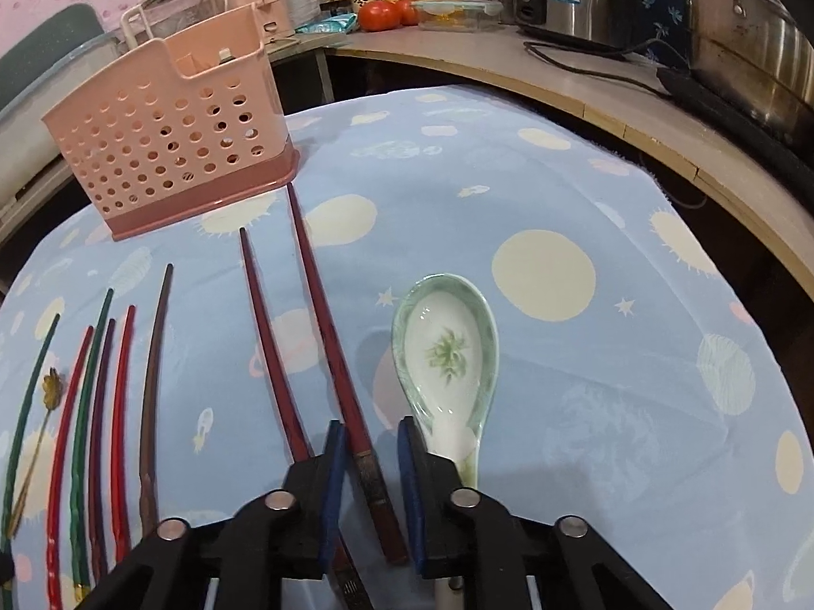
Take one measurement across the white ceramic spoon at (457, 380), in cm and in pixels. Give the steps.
True size ~ 3.6 cm
Edges: (400, 380), (495, 380)
Size in pixels = 495 - 400 = 95 px
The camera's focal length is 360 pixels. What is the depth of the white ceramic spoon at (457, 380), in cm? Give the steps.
Distance = focal length * true size / size in pixels = 360 * 3.6 / 95 = 13.6 cm
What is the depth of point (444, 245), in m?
0.176
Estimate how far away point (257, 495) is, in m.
0.120
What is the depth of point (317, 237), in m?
0.196
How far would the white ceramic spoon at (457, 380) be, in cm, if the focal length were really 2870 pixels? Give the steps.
Distance = focal length * true size / size in pixels = 2870 * 3.6 / 95 = 108.8 cm
